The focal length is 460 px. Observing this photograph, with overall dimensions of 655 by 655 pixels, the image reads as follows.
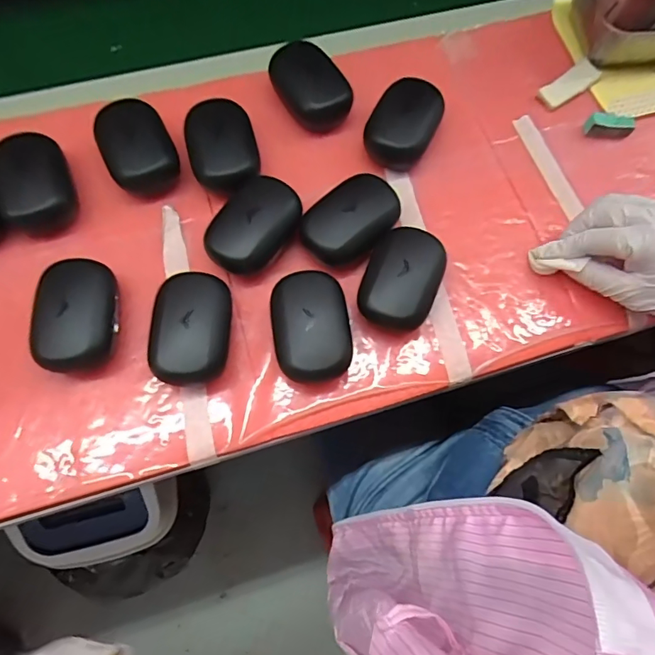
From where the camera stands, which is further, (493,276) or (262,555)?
(262,555)

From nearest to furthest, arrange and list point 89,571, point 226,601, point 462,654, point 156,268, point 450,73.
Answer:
point 462,654, point 156,268, point 450,73, point 89,571, point 226,601

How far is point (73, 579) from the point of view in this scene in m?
0.734

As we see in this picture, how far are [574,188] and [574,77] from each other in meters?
0.118

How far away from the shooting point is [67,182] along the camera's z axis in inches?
15.57

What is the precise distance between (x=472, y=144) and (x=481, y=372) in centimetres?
21.5

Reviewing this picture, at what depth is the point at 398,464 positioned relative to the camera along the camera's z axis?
18.44 inches

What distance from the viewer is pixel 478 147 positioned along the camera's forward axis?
1.403ft

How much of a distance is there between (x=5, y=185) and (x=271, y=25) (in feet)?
2.013

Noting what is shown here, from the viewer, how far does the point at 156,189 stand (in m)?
0.401

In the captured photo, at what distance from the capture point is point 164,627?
0.933 meters

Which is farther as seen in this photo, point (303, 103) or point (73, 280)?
point (303, 103)

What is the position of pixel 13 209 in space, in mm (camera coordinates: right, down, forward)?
(-245, -92, 370)

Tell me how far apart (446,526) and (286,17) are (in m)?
0.823

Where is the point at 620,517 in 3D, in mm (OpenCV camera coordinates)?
(126, 81, 193)

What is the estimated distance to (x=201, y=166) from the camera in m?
0.384

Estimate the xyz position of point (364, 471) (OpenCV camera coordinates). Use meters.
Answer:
(0.040, 0.151, 0.480)

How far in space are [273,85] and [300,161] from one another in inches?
3.22

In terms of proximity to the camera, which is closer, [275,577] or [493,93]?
[493,93]

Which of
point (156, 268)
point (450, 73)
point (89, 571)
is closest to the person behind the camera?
point (156, 268)

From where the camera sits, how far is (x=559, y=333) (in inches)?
14.61

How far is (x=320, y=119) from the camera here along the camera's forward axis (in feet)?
1.356

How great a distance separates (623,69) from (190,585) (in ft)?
3.611
